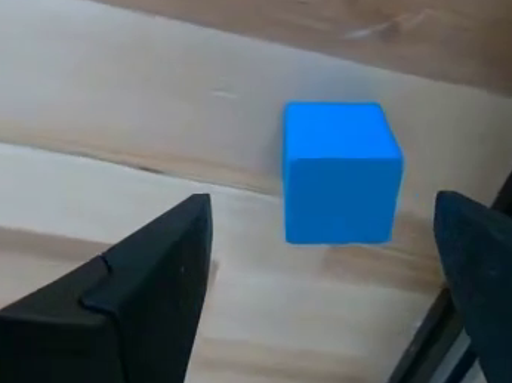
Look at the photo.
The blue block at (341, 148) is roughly 3.0 centimetres across.
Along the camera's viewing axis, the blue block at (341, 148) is 12.4 centimetres out.
